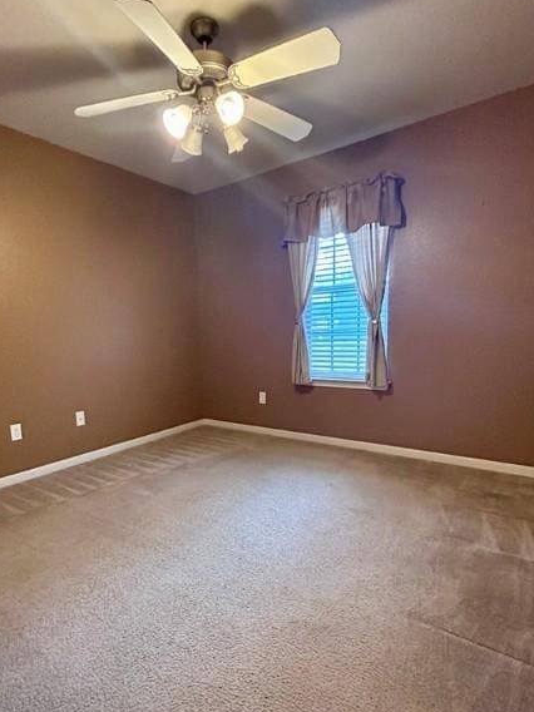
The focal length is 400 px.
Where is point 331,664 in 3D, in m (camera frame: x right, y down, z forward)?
(0.21, 1.01, 1.26)

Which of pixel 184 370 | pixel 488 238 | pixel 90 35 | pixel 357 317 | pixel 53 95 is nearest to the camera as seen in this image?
pixel 90 35

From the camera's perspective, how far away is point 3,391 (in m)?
2.84

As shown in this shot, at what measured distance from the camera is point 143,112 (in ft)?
9.05

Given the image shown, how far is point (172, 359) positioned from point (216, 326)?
609 millimetres

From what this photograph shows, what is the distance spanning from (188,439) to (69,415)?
3.91ft

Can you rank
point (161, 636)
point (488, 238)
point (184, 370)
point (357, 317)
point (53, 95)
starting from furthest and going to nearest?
point (184, 370) > point (357, 317) > point (488, 238) > point (53, 95) > point (161, 636)

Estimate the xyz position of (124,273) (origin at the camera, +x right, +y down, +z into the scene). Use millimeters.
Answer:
(-1351, -758, 3740)

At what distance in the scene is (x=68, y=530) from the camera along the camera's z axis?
6.94ft

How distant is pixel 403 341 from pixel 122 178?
289cm

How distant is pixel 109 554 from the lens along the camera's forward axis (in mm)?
1875

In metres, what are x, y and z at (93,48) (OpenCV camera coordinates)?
(-0.92, -1.60, 2.16)

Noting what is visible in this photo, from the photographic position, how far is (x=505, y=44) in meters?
2.44

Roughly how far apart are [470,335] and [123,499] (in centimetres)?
274

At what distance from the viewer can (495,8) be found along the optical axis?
2164 millimetres

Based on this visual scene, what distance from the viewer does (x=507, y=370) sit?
3001mm

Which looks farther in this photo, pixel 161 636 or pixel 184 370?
pixel 184 370

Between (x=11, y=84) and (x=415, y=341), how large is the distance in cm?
323

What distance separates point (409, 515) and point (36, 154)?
12.0 feet

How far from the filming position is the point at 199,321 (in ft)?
15.0

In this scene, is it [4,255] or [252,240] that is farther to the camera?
[252,240]

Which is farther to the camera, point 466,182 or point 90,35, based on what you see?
point 466,182

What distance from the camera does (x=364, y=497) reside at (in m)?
2.58
